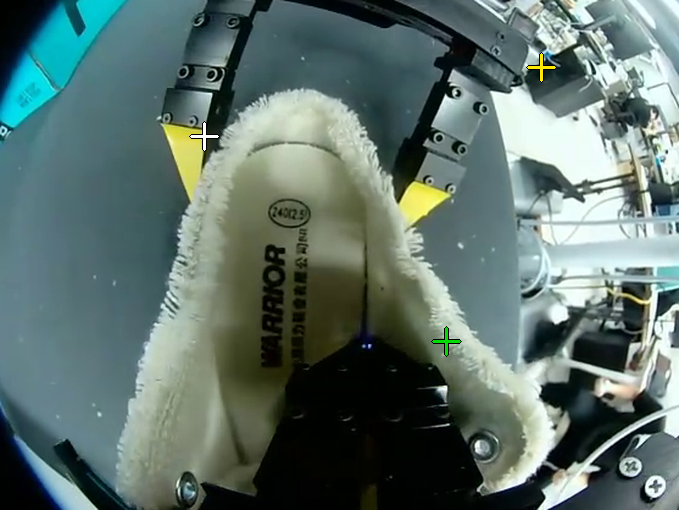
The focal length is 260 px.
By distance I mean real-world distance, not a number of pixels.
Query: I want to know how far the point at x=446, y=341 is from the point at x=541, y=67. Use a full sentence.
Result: Going straight from the point at x=446, y=341 to the point at x=541, y=67 covers 223.8cm.
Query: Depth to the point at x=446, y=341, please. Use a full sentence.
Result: The image puts the point at x=446, y=341 at a depth of 7.5cm.
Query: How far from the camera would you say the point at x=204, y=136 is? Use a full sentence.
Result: Relative to the camera, the point at x=204, y=136 sits at a depth of 7.5cm.
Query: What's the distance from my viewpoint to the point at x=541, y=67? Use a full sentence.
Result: The distance from the camera to the point at x=541, y=67 is 106.1cm.
